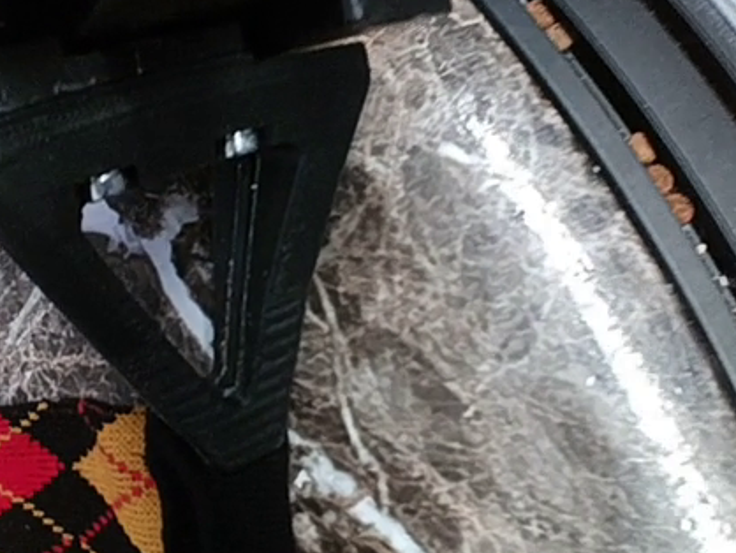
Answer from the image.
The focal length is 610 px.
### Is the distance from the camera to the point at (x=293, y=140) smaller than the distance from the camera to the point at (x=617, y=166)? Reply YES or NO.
YES.

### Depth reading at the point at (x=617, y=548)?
4.4 inches.

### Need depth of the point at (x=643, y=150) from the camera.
5.3 inches.

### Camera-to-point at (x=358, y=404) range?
5.0 inches.

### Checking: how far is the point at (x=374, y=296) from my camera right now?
5.2 inches.

